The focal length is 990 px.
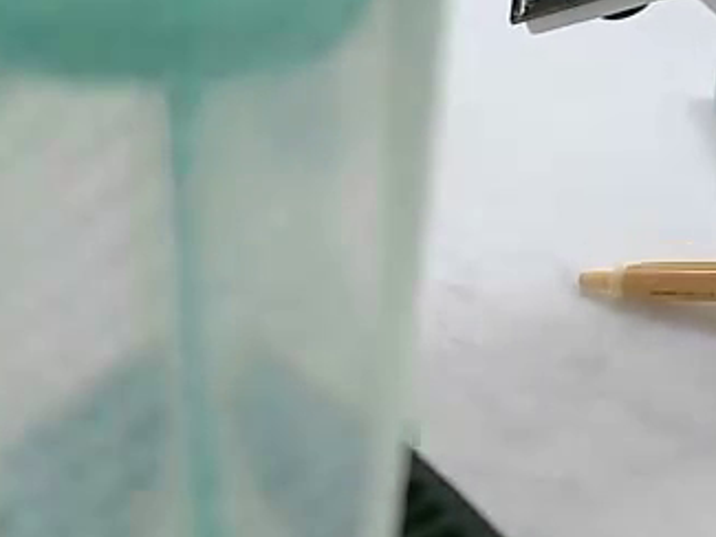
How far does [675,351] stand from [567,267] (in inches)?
1.86

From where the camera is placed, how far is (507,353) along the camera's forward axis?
32.5 centimetres

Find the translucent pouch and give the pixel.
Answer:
(170, 194)

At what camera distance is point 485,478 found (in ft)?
0.965

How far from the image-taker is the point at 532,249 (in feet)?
1.172

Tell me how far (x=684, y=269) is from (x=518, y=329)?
5.4cm

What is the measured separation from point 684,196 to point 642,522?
13.4cm

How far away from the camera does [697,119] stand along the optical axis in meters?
0.395

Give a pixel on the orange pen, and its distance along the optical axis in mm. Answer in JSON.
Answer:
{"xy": [690, 282], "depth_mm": 328}

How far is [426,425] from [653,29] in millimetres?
231

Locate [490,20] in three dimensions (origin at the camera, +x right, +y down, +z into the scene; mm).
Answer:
(62, -116, 468)

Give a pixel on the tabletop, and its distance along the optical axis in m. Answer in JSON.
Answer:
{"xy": [587, 485], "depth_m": 0.288}

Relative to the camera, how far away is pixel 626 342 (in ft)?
1.058

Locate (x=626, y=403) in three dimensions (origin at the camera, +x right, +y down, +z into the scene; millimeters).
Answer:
(77, 39, 306)

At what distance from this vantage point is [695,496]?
0.282m

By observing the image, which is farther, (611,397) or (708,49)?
(708,49)

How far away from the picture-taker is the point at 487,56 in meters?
0.447

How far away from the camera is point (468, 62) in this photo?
1.459 ft
